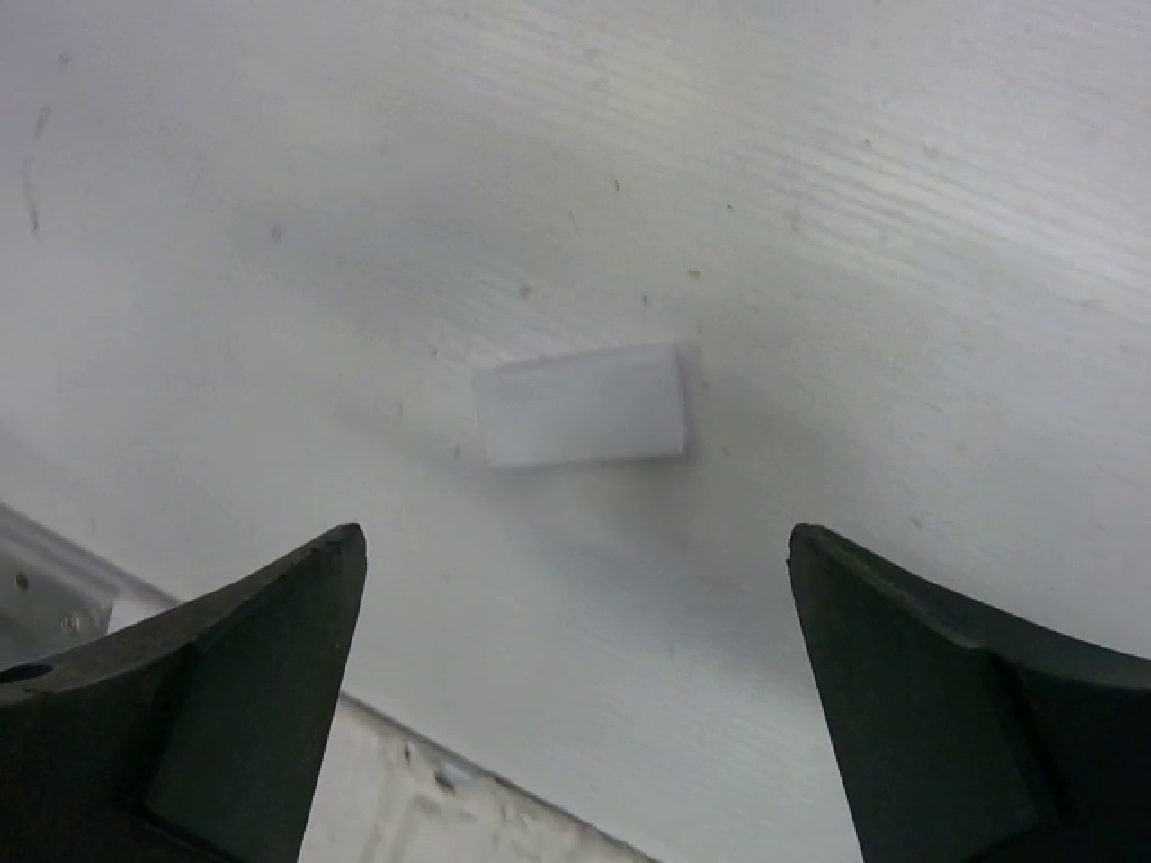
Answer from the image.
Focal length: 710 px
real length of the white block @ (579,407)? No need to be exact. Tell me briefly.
I'd guess 67 millimeters.

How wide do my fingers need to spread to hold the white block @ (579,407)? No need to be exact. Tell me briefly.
I'd estimate 34 millimeters.

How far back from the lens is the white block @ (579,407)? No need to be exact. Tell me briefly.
Around 217 millimeters.

